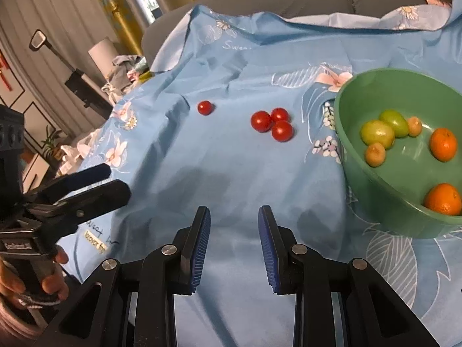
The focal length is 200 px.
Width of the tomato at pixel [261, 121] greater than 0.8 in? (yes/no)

Yes.

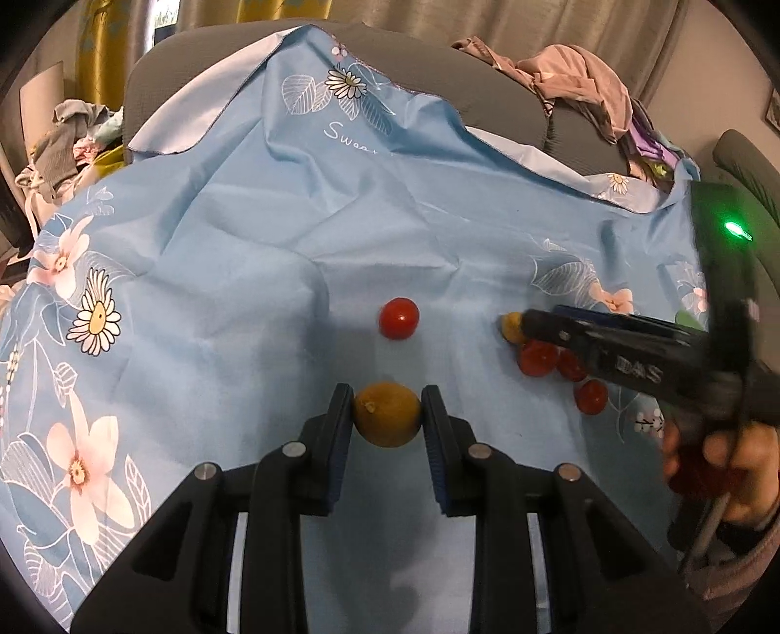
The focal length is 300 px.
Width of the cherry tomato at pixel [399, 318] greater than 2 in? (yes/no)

No.

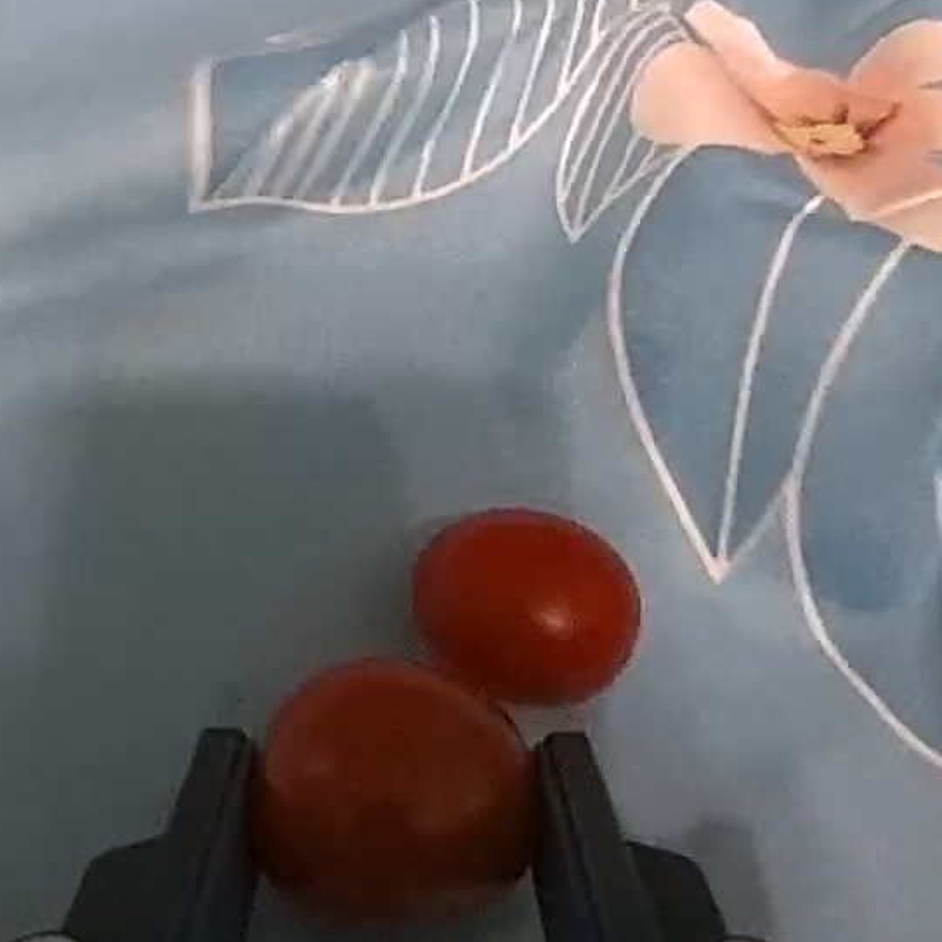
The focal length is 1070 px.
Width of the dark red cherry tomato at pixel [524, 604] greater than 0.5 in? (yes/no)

Yes.

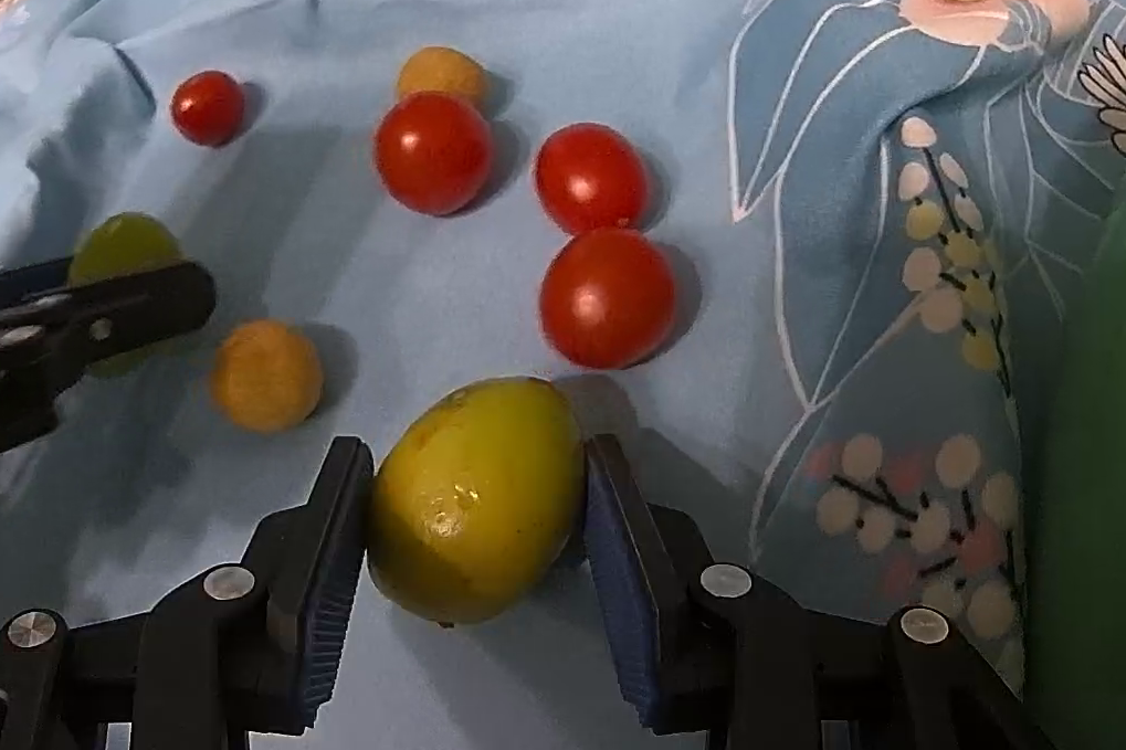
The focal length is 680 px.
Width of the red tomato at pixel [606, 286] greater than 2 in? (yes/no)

No.

